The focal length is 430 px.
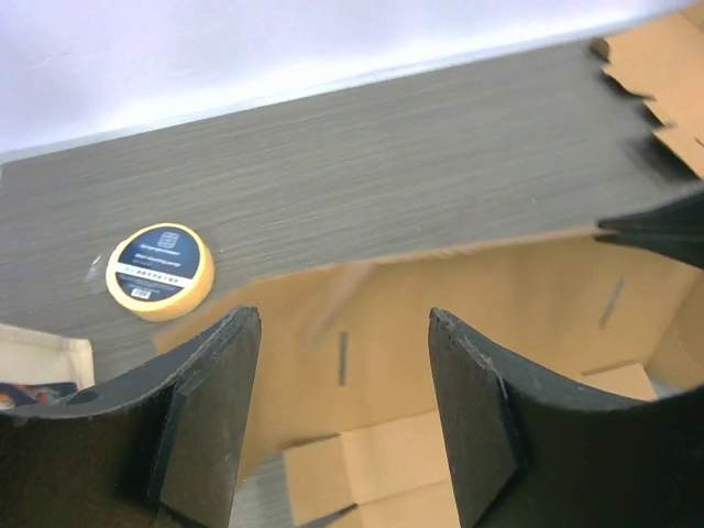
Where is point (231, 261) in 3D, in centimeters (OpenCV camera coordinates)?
(-14.5, -0.6, 51.4)

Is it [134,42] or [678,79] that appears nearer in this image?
[134,42]

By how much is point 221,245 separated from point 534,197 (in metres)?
0.395

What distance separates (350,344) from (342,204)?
266 mm

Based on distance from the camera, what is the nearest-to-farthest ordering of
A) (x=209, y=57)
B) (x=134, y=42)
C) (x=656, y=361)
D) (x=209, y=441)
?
(x=209, y=441) → (x=656, y=361) → (x=134, y=42) → (x=209, y=57)

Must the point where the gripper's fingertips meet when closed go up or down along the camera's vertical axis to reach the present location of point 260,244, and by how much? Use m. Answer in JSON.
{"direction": "up", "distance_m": 0.044}

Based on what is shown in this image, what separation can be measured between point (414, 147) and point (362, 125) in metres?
0.081

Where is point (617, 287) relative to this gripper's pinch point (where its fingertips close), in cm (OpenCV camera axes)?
(21.4, -0.1, 19.2)

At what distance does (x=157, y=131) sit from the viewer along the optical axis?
611 mm

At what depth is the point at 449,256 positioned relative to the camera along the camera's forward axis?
0.907 ft

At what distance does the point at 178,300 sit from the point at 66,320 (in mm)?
146

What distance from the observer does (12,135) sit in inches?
23.75

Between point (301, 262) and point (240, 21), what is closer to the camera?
point (301, 262)

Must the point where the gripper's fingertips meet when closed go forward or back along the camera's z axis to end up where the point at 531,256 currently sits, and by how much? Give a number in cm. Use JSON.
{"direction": "forward", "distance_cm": 14.6}

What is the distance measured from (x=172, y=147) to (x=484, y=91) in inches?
17.93

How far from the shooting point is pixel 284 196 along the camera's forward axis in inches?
21.82

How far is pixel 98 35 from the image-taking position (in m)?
0.522

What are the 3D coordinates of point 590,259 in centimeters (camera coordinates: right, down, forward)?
(17.1, -0.5, 31.0)

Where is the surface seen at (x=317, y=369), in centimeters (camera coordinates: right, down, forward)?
(-2.7, 7.8, 33.1)

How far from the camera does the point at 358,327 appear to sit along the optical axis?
306 millimetres

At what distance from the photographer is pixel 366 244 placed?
520 mm

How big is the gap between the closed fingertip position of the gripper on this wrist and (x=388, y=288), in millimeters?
138

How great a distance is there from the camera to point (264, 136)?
0.601m

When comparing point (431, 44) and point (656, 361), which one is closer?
point (656, 361)

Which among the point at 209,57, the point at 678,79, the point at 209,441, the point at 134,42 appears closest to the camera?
the point at 209,441

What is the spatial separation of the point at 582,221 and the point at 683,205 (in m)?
0.324

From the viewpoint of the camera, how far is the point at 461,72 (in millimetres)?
652
